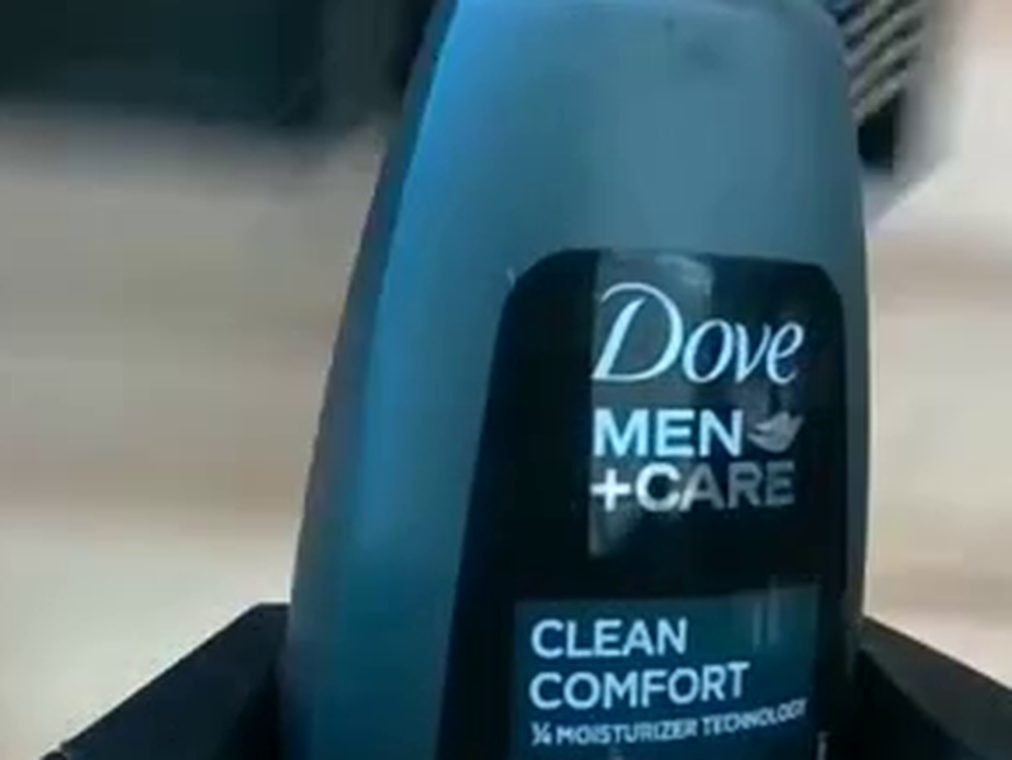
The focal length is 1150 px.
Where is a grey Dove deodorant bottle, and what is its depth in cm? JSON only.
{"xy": [579, 579], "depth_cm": 7.3}
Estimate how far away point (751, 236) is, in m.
0.074
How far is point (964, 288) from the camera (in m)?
0.283
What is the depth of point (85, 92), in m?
0.261
